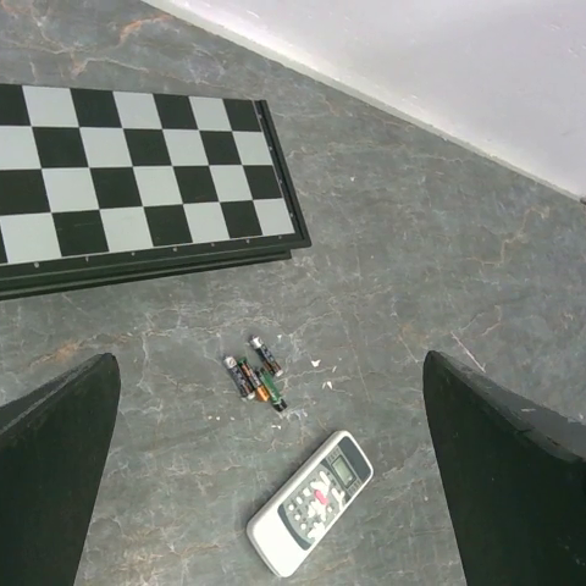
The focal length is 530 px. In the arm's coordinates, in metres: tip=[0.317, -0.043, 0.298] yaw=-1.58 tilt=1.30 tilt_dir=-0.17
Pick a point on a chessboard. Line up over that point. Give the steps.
Chessboard: pixel (78, 188)
Spot straight below the gripper: (70, 447)
Gap right in the image ≈ -0.026 m
Gap up in the image ≈ 0.186 m
Image right, in the arm's axes = (cos(yaw), sin(yaw)) = (cos(-1.58), sin(-1.58)) = (-0.009, -1.000)
Image up, in the arm's axes = (-sin(yaw), cos(yaw)) = (1.000, -0.009)
Move = gap right · image right + gap up · image up = -0.026 · (-0.009, -1.000) + 0.186 · (1.000, -0.009) = (0.186, 0.024) m
Goal = tip + move = (0.317, -0.043) + (0.186, 0.024) = (0.503, -0.019) m
Length of the move = √(0.186² + 0.024²) = 0.188 m
Already lined up (within 0.02 m)? 0.188 ≥ 0.02, so no
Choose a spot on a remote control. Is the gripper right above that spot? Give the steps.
Remote control: pixel (287, 528)
Spot straight below the gripper: (70, 447)
Gap right in the image ≈ 0.176 m
Gap up in the image ≈ -0.057 m
Image right, in the arm's axes = (cos(yaw), sin(yaw)) = (cos(-1.58), sin(-1.58)) = (-0.009, -1.000)
Image up, in the arm's axes = (-sin(yaw), cos(yaw)) = (1.000, -0.009)
Move = gap right · image right + gap up · image up = 0.176 · (-0.009, -1.000) + (-0.057) · (1.000, -0.009) = (-0.059, -0.175) m
Goal = tip + move = (0.317, -0.043) + (-0.059, -0.175) = (0.258, -0.218) m
Length of the move = √((-0.059)² + (-0.175)²) = 0.185 m
Lined up (within 0.02 m)? 0.185 ≥ 0.02, so no
